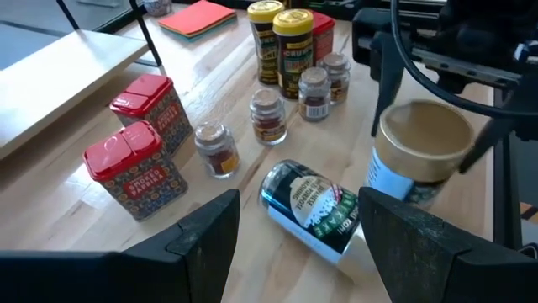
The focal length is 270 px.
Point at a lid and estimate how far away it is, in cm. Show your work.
Position in the image: (294, 20)
Opposite edges: (273, 22), (313, 22)
Span in pixels = 313 - 273 = 40 px
Actual span ≈ 4.6 cm
Depth = focal length · actual span / span in pixels = 270 · 4.6 / 40 = 31.1 cm
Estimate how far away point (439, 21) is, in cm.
21.0
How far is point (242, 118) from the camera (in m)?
0.38
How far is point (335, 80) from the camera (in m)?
0.35
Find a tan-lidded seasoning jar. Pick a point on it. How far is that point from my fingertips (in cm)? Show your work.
Where the fingertips would meet: pixel (296, 201), depth ≈ 11.0 cm
Tan-lidded seasoning jar: pixel (314, 82), depth ≈ 31.7 cm
Ahead = object depth - fingertip depth = 31.7 - 11.0 = 20.7 cm
Right of the fingertips ≈ 4.1 cm
Down from the fingertips ≈ -10.1 cm
Distance = √(ahead² + right² + down²) = √(20.7² + 4.1² + (-10.1)²) = 23.4 cm
